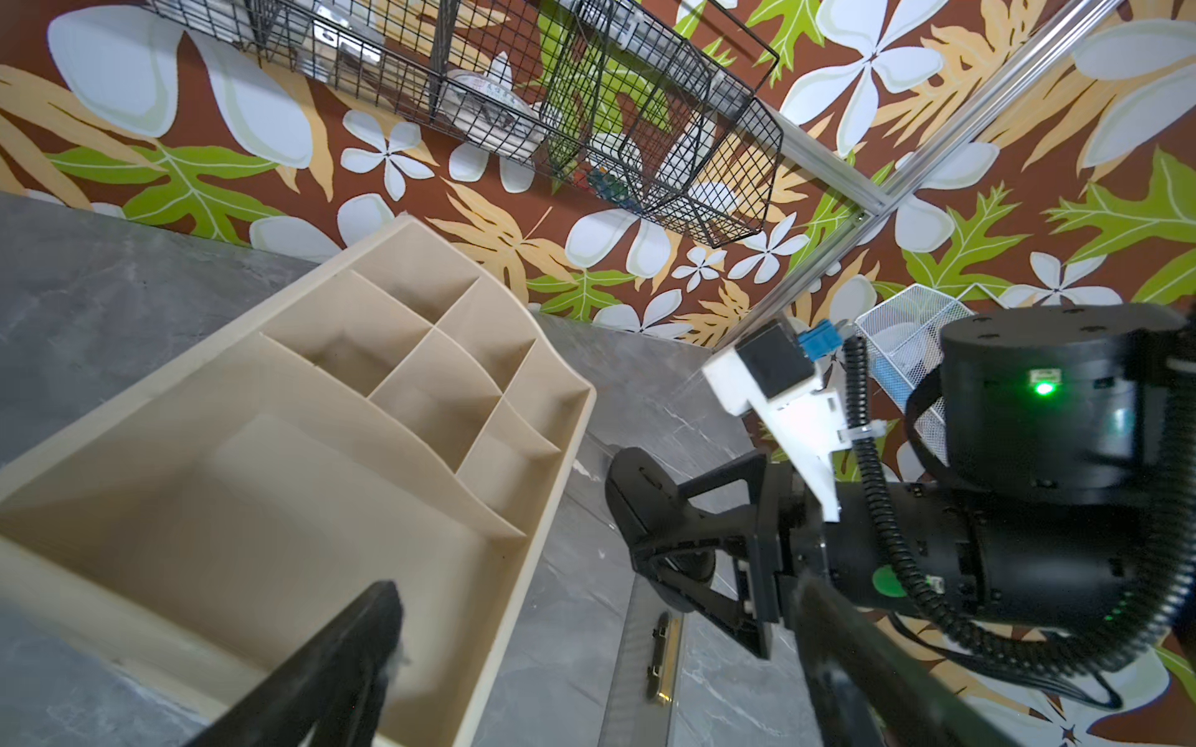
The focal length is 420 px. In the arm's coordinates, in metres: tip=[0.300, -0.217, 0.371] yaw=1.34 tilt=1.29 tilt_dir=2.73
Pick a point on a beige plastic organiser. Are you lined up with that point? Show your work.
Beige plastic organiser: at (351, 444)
Going straight down, the gripper lands at: (437, 694)
Offset right in the picture ≈ -0.067 m
Offset up in the picture ≈ 0.084 m
Picture right, in the arm's axes = (cos(yaw), sin(yaw)) = (cos(1.34), sin(1.34)) = (0.229, 0.973)
Picture up, in the arm's axes = (-sin(yaw), cos(yaw)) = (-0.973, 0.229)
Move = offset right × picture right + offset up × picture up = -0.067 × (0.229, 0.973) + 0.084 × (-0.973, 0.229) = (-0.097, -0.046) m
Target = tip + move = (0.300, -0.217) + (-0.097, -0.046) = (0.203, -0.263) m
Length of the move = √((-0.097)² + (-0.046)²) = 0.107 m
Lined up (within 0.02 m)? 0.107 ≥ 0.02, so no
